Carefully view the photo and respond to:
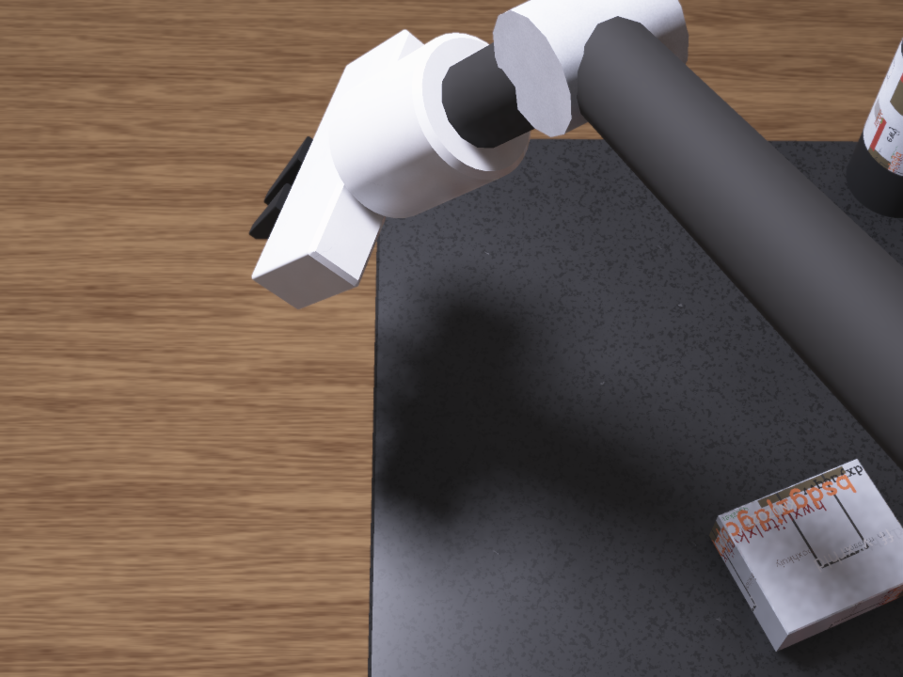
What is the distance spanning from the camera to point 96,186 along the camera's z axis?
6.635 ft

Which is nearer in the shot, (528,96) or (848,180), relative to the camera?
(528,96)

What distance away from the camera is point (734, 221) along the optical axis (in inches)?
16.50

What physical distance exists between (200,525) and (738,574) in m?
1.13

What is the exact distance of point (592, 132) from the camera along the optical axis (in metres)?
2.10

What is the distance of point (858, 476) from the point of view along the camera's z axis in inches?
28.67

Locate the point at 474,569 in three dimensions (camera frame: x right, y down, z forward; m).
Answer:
(0.012, 0.124, 0.723)

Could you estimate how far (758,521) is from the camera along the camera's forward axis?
2.338 ft

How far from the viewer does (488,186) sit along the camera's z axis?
2.824 ft

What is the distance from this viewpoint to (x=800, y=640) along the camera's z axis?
706 mm

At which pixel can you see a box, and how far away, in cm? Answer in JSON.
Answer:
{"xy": [814, 553], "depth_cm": 70.4}

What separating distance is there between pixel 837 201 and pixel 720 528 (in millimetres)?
260

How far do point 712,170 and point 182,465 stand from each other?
1.44 m

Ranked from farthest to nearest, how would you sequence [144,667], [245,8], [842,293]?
[245,8] → [144,667] → [842,293]

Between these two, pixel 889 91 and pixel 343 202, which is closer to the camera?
pixel 343 202

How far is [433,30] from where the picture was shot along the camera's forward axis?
2.21m

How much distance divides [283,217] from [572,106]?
194 mm

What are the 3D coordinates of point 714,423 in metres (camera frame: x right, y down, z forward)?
(0.151, 0.049, 0.774)
